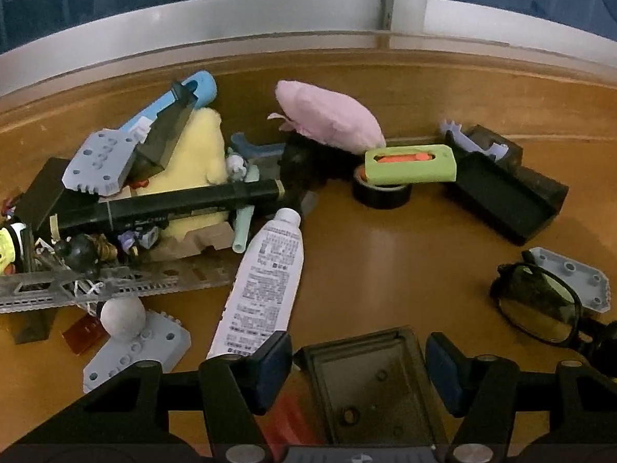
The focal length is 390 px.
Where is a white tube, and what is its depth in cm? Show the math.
Position in the image: (261, 286)
Edges: (235, 278), (294, 299)
Apparent size = √((294 − 235)² + (299 − 278)²) = 63 px
Actual size ≈ 3.7 cm
Depth = focal length × actual size ÷ apparent size = 390 × 3.7 ÷ 63 = 22.9 cm
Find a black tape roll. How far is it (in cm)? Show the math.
Position in the image: (381, 193)
Edges: (352, 182), (407, 202)
Apparent size = √((407 − 352)² + (202 − 182)²) = 59 px
Actual size ≈ 4.5 cm
Depth = focal length × actual size ÷ apparent size = 390 × 4.5 ÷ 59 = 29.7 cm
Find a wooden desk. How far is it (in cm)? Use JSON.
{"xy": [404, 266], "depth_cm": 25.3}
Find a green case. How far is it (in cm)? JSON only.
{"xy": [409, 162], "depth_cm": 29.1}
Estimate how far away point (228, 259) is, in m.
0.229
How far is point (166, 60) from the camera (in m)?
0.292
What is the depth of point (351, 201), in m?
0.302
